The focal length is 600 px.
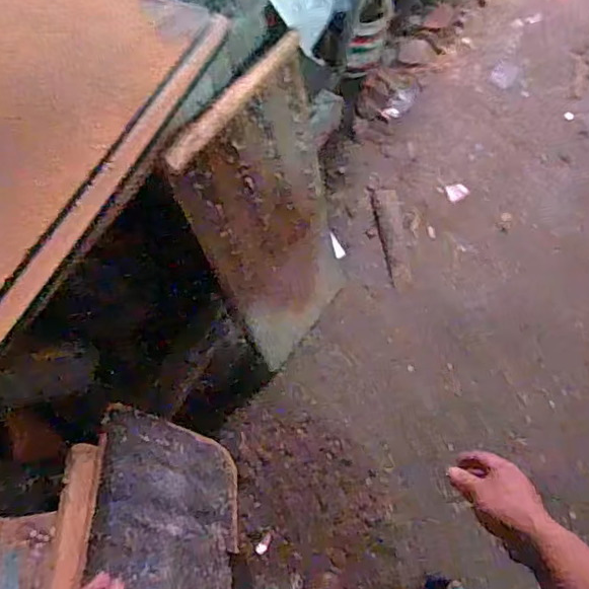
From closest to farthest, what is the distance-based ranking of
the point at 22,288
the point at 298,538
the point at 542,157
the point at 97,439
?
the point at 22,288
the point at 97,439
the point at 298,538
the point at 542,157

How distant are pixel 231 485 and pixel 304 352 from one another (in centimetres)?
34.1

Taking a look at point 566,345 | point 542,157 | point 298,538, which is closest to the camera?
point 298,538

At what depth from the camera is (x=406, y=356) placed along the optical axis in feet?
4.835

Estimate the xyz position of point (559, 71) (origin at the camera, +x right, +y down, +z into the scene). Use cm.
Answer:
(80.3, -67.7, 180.7)

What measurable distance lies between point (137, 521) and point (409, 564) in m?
0.603

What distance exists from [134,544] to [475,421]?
0.836 meters

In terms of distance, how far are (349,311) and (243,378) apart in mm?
308

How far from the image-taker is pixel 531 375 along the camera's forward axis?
4.988 ft

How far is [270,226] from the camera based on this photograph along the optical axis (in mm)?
1119

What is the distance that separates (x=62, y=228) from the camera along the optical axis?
0.729 meters

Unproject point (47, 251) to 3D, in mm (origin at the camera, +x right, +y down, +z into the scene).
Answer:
(-300, -52, 722)

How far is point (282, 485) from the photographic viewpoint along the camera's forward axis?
1.366m

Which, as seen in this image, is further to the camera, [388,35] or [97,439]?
[388,35]

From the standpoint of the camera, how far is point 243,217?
1.047m

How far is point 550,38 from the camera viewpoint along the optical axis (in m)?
1.837

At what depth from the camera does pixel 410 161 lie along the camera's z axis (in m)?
1.702

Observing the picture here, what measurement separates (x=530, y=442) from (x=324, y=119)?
962mm

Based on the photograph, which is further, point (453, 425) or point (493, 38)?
point (493, 38)

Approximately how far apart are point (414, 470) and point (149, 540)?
0.605 meters

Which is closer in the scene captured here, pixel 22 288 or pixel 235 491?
pixel 22 288

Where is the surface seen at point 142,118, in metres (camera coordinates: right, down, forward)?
(-0.200, -0.232, 0.783)

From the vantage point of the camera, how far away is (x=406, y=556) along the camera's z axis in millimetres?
1301
